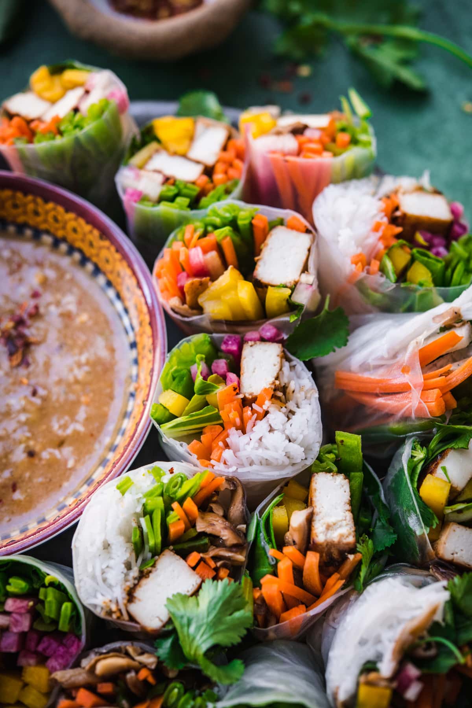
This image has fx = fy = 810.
Input: The surface at (56, 457) or the summer roll seen at (318, 540), which one's closer?
Output: The summer roll seen at (318, 540).
Input: What's the 3D distance the fried tofu piece seen at (331, 517) to the julienned carrot seen at (438, 347)? No need to be exact.
Output: About 7cm.
Input: Let me know the depth of the yellow mango cube seen at (435, 493). No need to be exact.
Output: About 26cm.
Input: Give me the range from the camera to the fried tofu piece seen at (331, 517). No need to be exact.
Output: About 25cm.
Input: If I drew a straight line from the yellow mango cube seen at (435, 493) to the summer roll seen at (318, 540), how long would it be? No need to be exact.
Output: About 4cm.
Input: What distance is the julienned carrot seen at (438, 347) from the camera at? No need to be exact.
Output: About 27cm.
Input: From this vantage point, how far off is the cilantro leaf seen at (210, 626)? No need to be exact.
Output: About 24cm.
